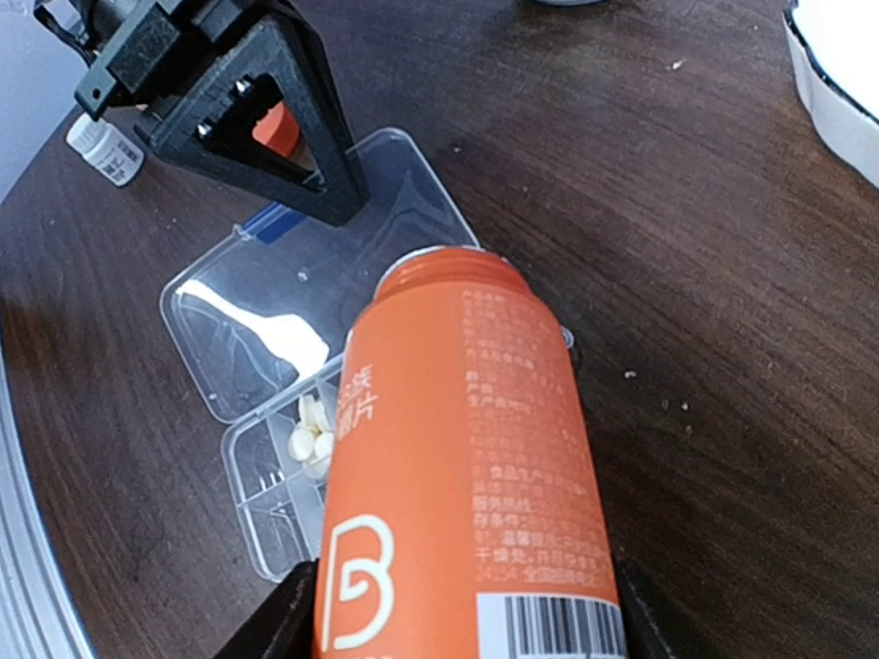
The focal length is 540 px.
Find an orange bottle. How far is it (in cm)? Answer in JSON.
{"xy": [467, 558], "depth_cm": 6.5}
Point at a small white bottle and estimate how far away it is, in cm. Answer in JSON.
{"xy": [105, 147], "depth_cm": 31.7}
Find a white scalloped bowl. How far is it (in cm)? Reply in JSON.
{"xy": [870, 26], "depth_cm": 17.3}
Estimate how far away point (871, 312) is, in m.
0.150
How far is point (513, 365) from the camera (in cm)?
9.3
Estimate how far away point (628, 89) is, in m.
0.225
